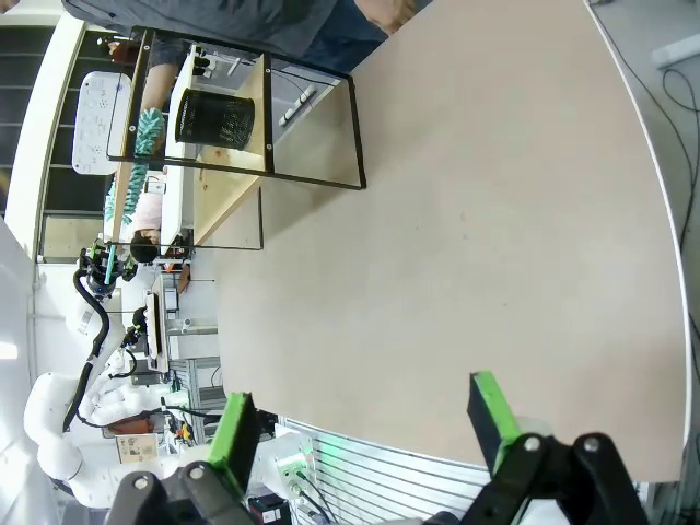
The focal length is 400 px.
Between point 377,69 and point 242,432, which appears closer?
point 242,432

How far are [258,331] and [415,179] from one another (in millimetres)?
583

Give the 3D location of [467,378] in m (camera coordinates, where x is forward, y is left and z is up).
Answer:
(0.418, -0.131, -0.123)

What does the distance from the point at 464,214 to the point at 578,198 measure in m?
0.138

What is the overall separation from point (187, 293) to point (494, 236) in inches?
214.73

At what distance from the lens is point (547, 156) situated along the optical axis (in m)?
0.336

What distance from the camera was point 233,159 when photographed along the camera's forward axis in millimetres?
592

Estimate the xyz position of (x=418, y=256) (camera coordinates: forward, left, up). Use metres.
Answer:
(0.486, -0.084, 0.016)

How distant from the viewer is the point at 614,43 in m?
0.922

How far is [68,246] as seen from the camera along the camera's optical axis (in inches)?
188.31

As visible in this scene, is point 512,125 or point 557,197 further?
point 512,125

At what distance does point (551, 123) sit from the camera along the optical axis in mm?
329

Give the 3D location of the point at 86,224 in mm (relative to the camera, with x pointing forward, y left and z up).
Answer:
(4950, 3950, 672)

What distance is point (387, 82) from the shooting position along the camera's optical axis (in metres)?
0.533

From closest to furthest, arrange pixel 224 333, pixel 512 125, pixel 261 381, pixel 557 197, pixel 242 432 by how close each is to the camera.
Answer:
pixel 242 432 < pixel 557 197 < pixel 512 125 < pixel 261 381 < pixel 224 333

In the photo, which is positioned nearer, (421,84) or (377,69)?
(421,84)

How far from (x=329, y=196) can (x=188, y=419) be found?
82.64 inches

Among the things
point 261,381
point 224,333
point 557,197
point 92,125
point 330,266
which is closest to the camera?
point 557,197

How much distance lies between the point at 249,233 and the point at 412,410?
640 millimetres

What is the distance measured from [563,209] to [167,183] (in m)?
2.239

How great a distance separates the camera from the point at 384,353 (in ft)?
1.762

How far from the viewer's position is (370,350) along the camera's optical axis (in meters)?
0.564

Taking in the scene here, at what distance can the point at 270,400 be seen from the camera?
0.864 metres
